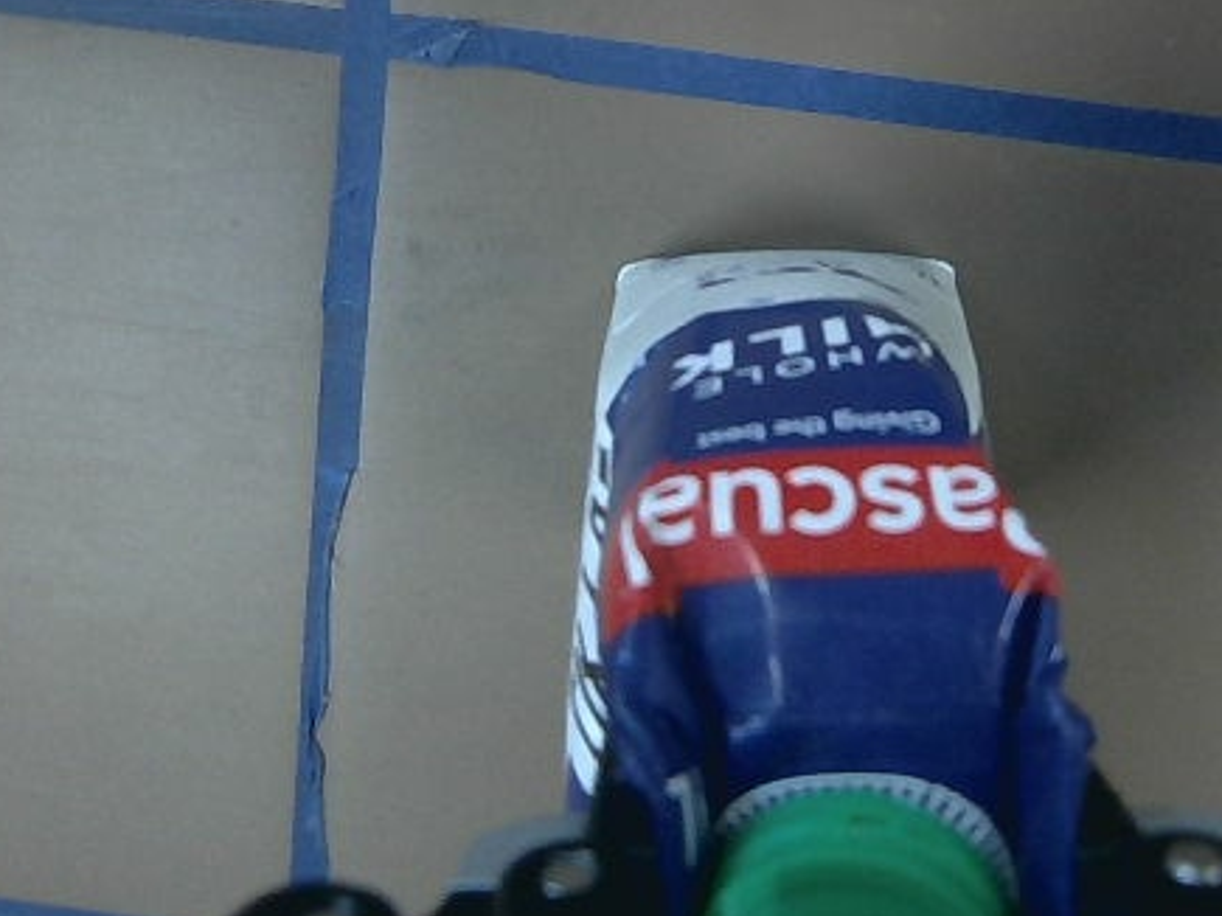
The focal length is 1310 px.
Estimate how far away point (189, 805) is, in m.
0.332
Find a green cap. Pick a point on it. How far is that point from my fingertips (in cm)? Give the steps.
Where the fingertips would meet: pixel (829, 751), depth ≈ 16.0 cm
Green cap: pixel (846, 866), depth ≈ 11.9 cm
Forward = object depth − fingertip depth = 11.9 − 16.0 = -4.1 cm
Right of the fingertips ≈ -0.1 cm
Down from the fingertips ≈ -0.4 cm
Distance = √(forward² + right² + down²) = √((-4.1)² + (-0.1)² + (-0.4)²) = 4.1 cm
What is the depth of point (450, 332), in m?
0.301
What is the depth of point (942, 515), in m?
0.139
